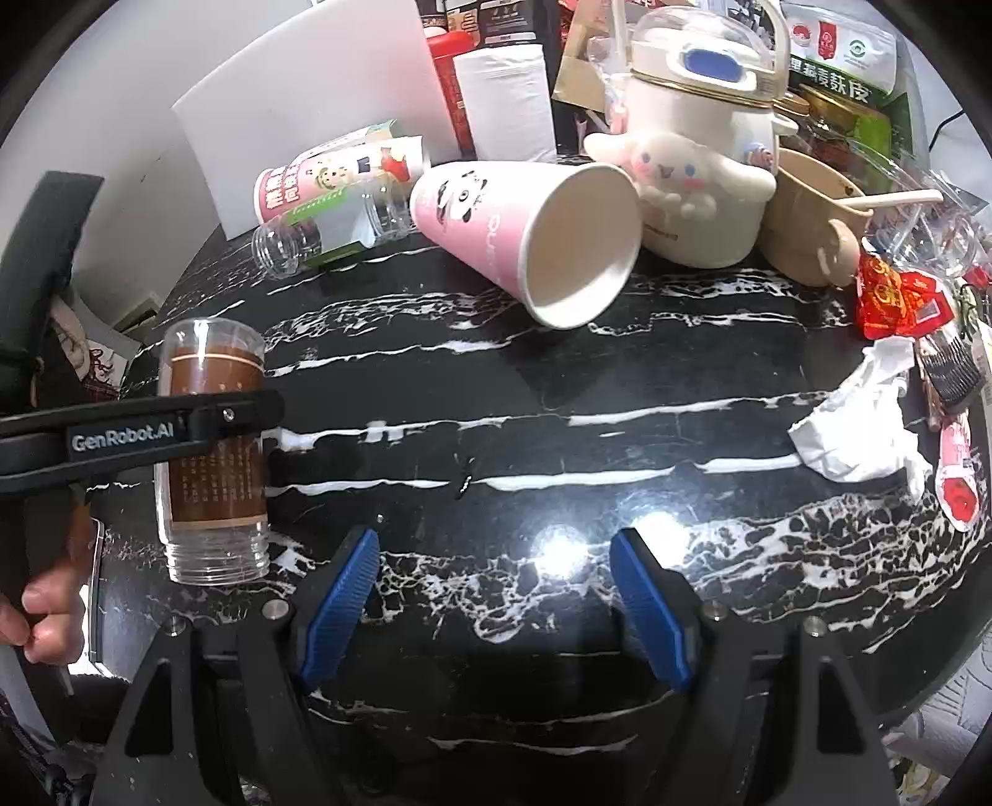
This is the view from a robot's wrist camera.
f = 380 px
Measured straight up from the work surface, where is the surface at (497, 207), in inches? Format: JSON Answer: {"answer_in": 2.8}
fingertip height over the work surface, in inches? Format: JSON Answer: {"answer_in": 1.3}
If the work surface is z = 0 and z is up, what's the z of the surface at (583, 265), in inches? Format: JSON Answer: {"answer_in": 0.9}
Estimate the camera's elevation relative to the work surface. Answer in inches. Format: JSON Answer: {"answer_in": 6.3}
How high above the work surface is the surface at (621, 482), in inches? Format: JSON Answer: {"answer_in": 0.0}
